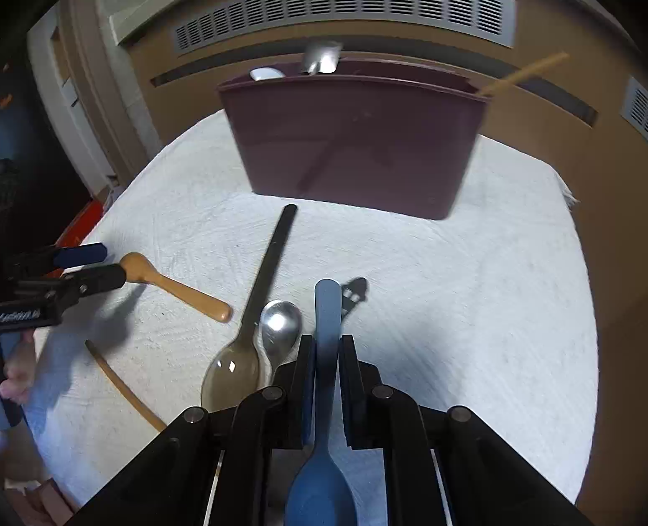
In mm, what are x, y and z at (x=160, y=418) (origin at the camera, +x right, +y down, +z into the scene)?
(-102, 94, 113)

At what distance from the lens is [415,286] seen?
156mm

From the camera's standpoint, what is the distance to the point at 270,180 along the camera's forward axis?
20.6cm

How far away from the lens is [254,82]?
13.4 cm

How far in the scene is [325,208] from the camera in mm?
204

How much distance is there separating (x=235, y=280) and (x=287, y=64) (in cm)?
19.3

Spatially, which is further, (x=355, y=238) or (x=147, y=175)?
(x=147, y=175)

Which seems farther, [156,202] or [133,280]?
[156,202]

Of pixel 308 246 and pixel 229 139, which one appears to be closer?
pixel 308 246

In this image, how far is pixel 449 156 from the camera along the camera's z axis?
142 mm

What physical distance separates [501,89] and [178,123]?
678mm

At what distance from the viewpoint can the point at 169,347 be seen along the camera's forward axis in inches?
5.59

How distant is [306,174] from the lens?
0.19m

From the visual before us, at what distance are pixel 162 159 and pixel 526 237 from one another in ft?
1.47

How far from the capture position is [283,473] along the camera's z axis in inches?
3.79

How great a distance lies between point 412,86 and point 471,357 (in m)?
0.16

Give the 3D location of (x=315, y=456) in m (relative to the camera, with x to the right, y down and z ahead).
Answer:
(-0.004, 0.089, 0.095)
